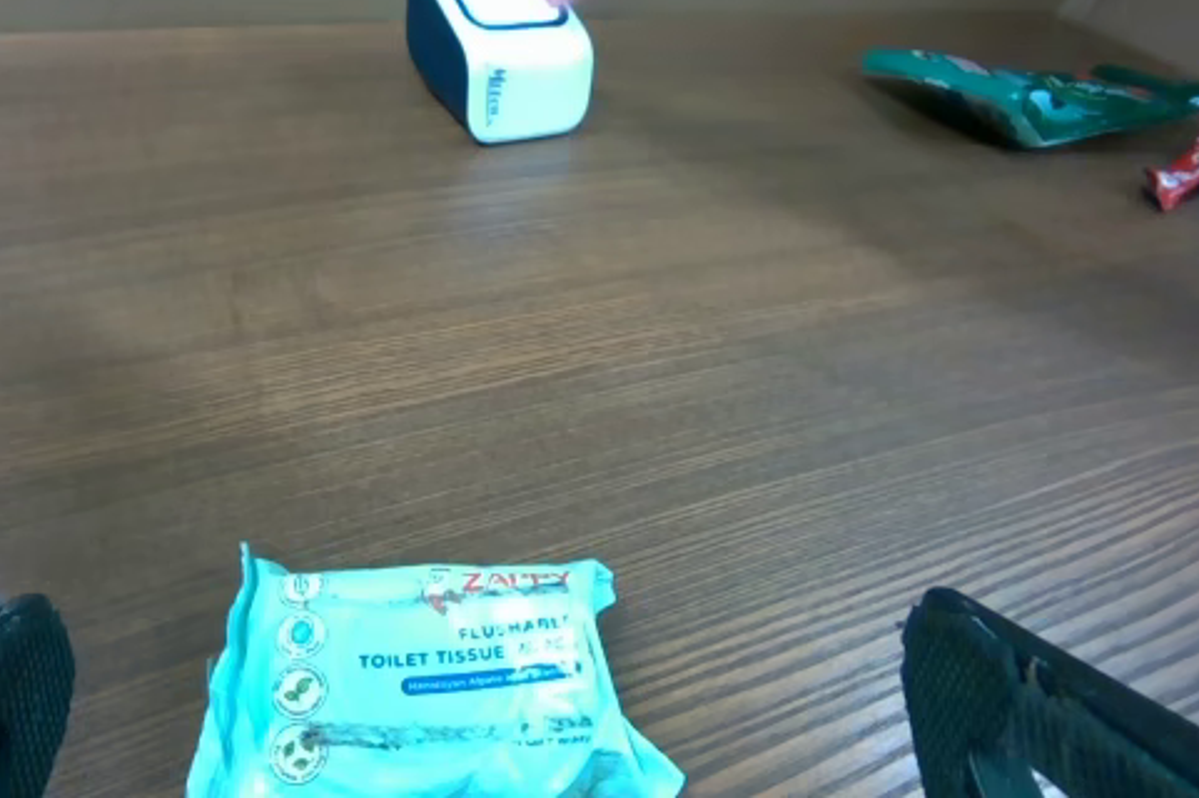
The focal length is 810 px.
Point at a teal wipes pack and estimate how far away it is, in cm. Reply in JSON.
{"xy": [415, 677], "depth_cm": 22.0}
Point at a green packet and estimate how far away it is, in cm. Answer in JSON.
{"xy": [1045, 108], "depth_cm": 62.5}
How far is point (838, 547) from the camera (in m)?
0.308
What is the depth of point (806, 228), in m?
0.480
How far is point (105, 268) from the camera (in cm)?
37.1
